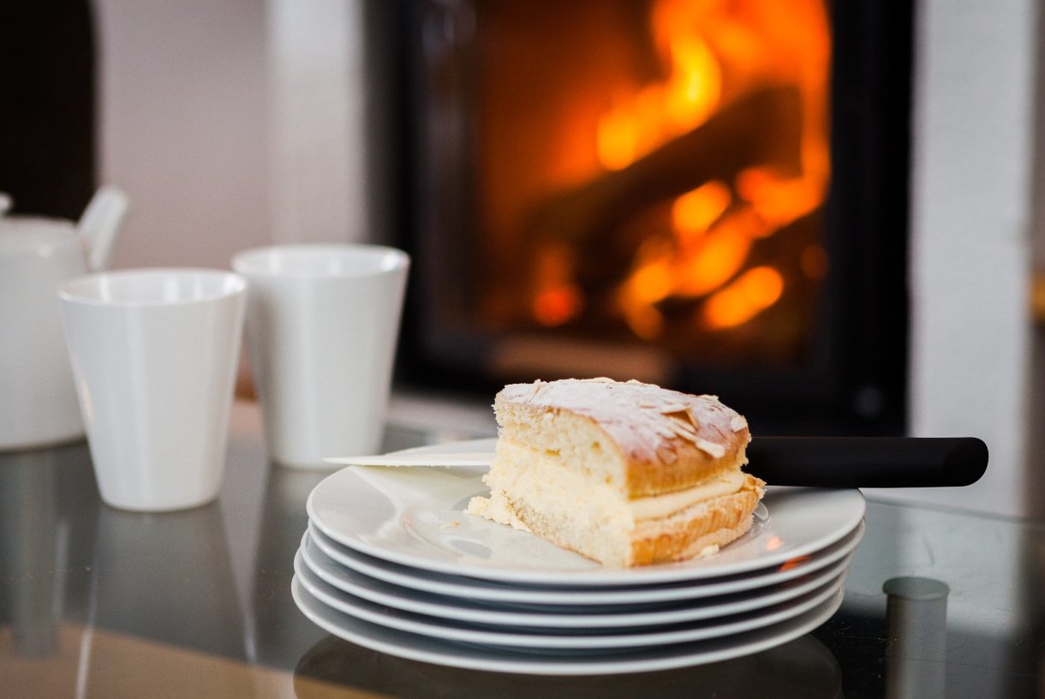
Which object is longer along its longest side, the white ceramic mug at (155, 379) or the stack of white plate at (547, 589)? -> The stack of white plate.
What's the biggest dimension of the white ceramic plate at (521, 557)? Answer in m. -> 0.189 m.
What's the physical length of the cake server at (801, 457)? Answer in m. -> 0.240 m.
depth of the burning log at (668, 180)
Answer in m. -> 1.589 m.
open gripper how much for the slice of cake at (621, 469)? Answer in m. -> 0.066 m.
